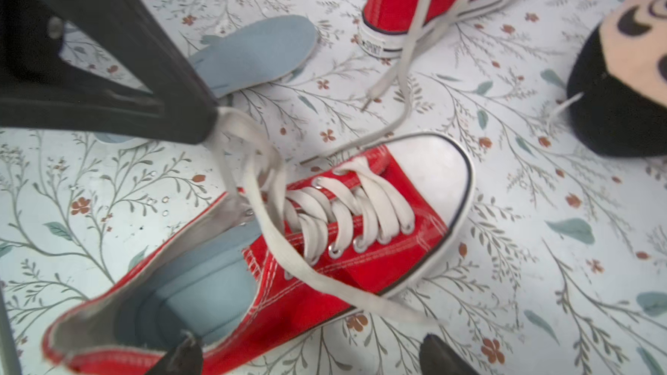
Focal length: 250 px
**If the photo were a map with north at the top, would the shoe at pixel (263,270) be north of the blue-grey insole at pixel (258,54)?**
no

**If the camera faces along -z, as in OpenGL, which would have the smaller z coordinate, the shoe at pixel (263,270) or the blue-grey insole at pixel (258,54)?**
the blue-grey insole

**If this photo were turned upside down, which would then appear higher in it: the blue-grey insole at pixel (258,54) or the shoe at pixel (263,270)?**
the shoe

